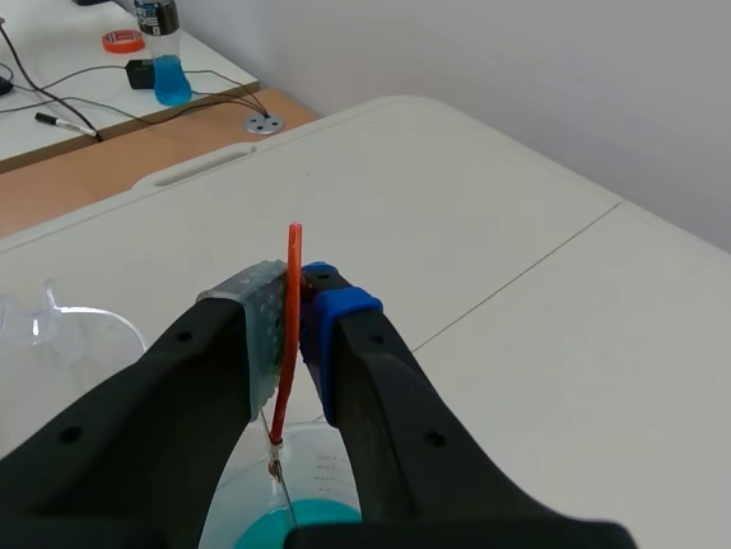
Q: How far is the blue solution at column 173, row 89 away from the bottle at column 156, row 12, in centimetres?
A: 14.7 centimetres.
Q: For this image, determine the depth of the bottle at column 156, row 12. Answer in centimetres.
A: 83.6 centimetres.
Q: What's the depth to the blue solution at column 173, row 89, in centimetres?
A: 95.1 centimetres.
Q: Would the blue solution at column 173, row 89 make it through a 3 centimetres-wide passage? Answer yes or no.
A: No.
